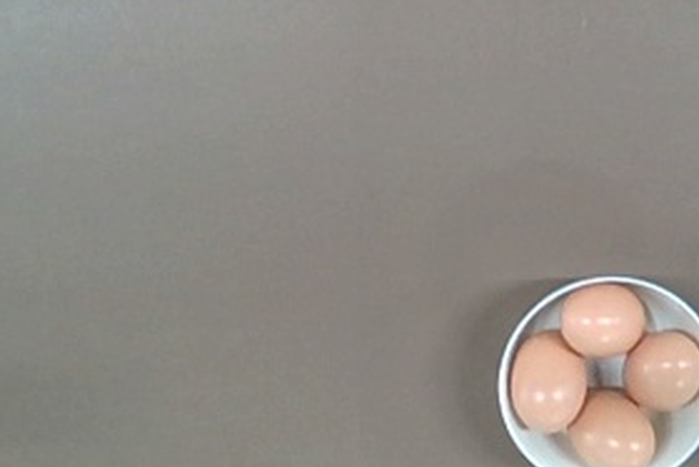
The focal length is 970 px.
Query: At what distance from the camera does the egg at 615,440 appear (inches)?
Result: Approximately 19.8 in
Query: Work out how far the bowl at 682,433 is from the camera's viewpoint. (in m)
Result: Approximately 0.525 m
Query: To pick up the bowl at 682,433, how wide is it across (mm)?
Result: Approximately 120 mm
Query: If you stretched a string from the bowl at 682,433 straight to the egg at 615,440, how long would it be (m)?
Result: Approximately 0.046 m
